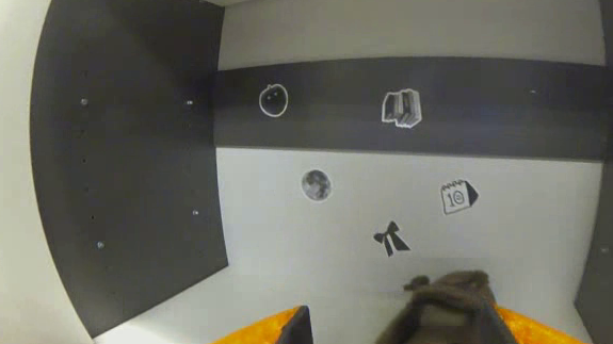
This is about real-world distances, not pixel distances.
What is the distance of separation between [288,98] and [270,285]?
0.277 metres

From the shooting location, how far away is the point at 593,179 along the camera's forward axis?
266mm

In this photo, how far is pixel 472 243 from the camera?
13.33 inches

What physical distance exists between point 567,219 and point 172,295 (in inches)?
19.21

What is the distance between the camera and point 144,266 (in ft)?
1.177

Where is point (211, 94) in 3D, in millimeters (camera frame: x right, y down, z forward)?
(-137, -120, 457)

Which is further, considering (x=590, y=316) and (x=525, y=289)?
(x=525, y=289)

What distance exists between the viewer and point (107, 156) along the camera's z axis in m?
0.313

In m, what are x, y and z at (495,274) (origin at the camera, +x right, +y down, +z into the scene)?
(0.210, 0.137, 0.331)

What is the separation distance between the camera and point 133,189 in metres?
0.350

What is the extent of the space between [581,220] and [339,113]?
31.1cm

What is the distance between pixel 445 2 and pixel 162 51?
333 millimetres

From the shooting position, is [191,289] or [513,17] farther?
[191,289]

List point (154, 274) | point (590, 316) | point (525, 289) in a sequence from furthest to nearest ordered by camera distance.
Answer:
point (154, 274), point (525, 289), point (590, 316)

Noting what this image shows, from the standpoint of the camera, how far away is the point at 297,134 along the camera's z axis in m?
0.414

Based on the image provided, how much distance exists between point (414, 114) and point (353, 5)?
6.67 inches

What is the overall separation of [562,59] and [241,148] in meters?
0.410

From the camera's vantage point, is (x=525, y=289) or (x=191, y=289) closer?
(x=525, y=289)

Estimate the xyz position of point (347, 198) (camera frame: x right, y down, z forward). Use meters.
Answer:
(0.047, 0.036, 0.398)

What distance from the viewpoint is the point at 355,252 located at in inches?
15.98

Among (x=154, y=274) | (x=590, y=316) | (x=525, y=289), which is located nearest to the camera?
(x=590, y=316)

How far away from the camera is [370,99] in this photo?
1.207ft

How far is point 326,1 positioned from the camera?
1.235ft
